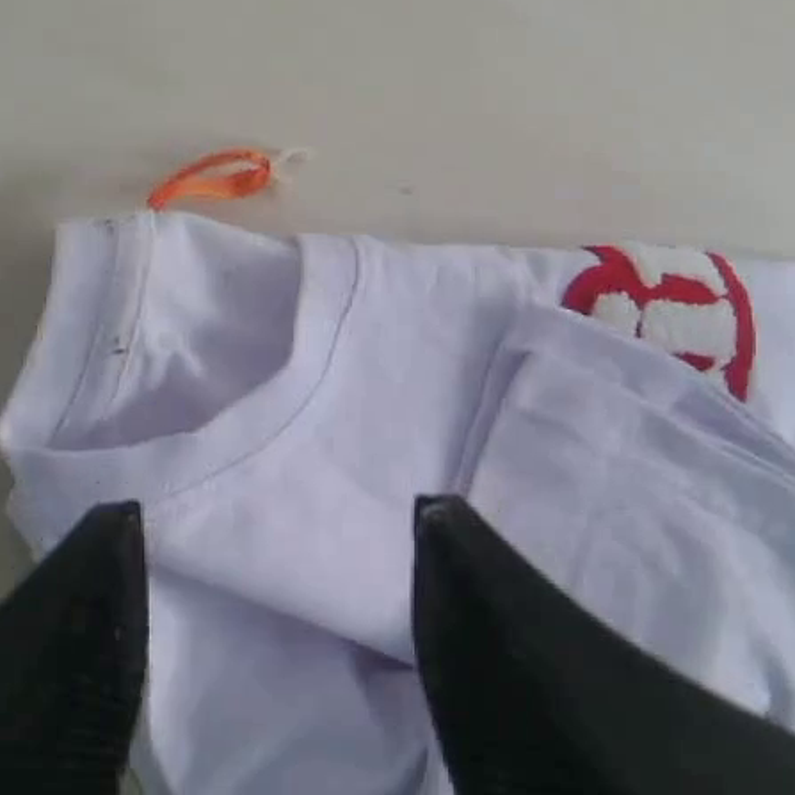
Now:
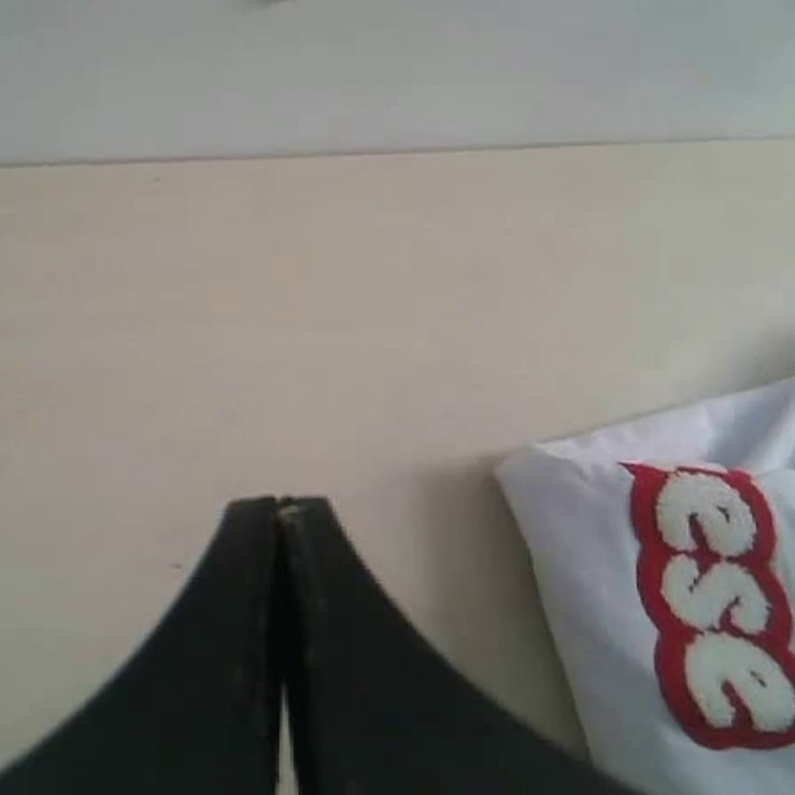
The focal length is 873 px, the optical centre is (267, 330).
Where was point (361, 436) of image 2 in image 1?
[634, 135]
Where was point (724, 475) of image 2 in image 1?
out of view
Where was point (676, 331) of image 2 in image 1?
out of view
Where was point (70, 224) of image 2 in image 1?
out of view
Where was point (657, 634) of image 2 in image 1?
out of view
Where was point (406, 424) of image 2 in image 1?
[682, 143]
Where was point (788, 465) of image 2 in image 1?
out of view
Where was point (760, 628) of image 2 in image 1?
out of view
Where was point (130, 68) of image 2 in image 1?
out of view
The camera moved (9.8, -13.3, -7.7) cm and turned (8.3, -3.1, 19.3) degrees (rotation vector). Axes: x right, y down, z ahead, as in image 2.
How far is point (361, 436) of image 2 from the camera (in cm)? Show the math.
Match in image 1: (634, 135)
Lens distortion: small
Corrected for the turn = (634, 135) rotated by (-8.3, 3.1, -19.3) degrees = (613, 143)
Disparity in y = 143 - 436 = -293 px
Pixels from centre = 143 - 330 = -187 px
Depth = (focal length × move down - pixels from centre × move ahead) / disparity = (873 × (-13.3) - (-187) × (-7.7)) / (-293) = (-11610.9 - 1439.9) / (-293) = -13050.8 / (-293) = 44.5 cm
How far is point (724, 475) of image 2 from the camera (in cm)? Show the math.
Match in image 1: out of view, so can't triangulate
Depth ≈ 42.3 cm
